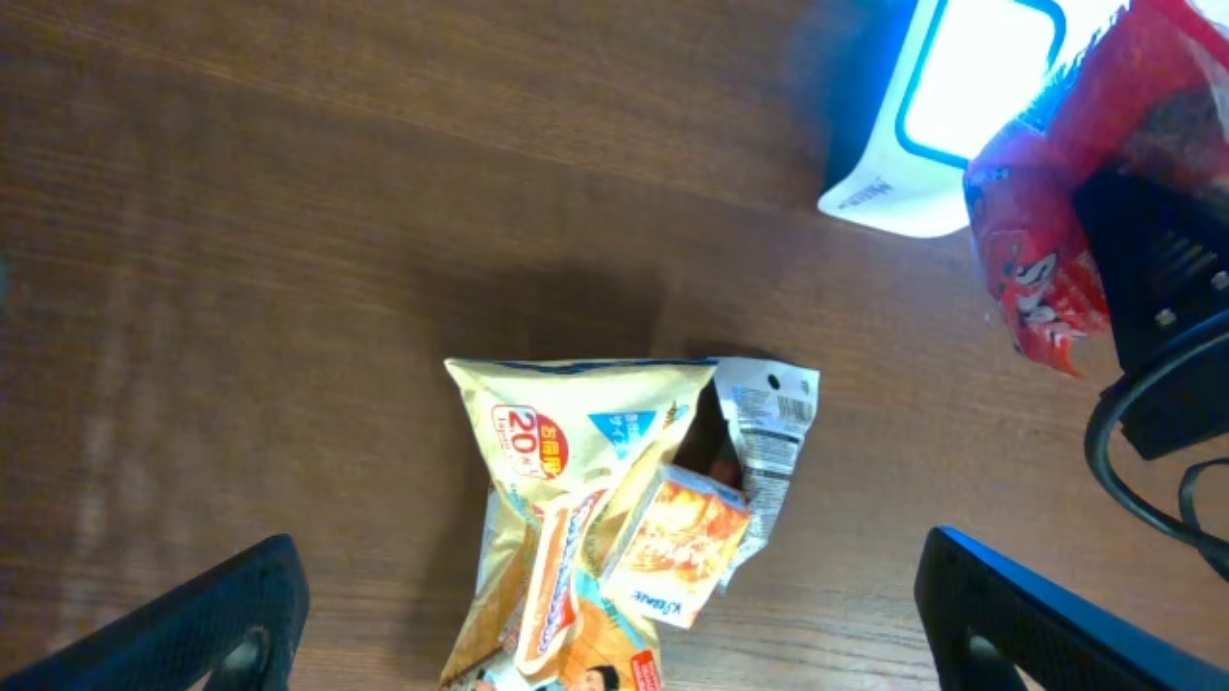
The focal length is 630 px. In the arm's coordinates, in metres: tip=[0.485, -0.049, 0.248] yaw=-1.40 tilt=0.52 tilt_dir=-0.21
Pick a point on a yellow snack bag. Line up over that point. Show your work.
Yellow snack bag: pixel (578, 423)
Where the gripper would land: (527, 433)
Gap right in the picture ≈ 0.023 m
Gap up in the picture ≈ 0.003 m
Picture right, in the arm's axes = (cos(yaw), sin(yaw)) = (cos(-1.40), sin(-1.40)) = (0.170, -0.985)
Picture up, in the arm's axes = (-sin(yaw), cos(yaw)) = (0.985, 0.170)
Move = gap right × picture right + gap up × picture up = 0.023 × (0.170, -0.985) + 0.003 × (0.985, 0.170) = (0.007, -0.022) m
Goal = tip + move = (0.485, -0.049) + (0.007, -0.022) = (0.492, -0.071) m
Length of the move = √(0.007² + (-0.022)²) = 0.023 m
Lined up already (within 0.02 m)? 0.023 ≥ 0.02, so no
